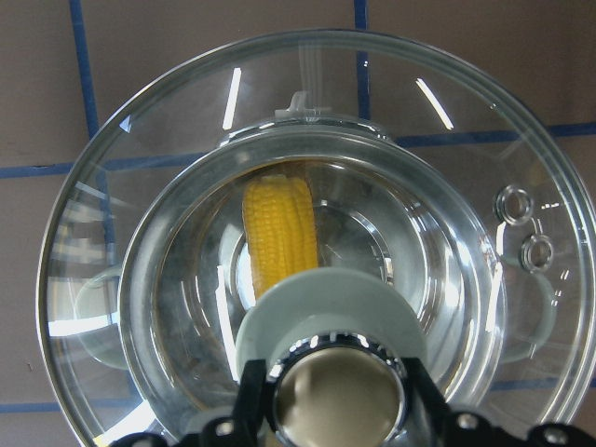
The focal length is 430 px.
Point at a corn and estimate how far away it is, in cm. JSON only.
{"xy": [277, 214], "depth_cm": 29.2}
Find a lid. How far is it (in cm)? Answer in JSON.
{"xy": [377, 158], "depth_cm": 23.5}
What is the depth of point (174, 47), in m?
0.368
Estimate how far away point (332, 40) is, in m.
0.187
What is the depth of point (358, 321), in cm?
15.0
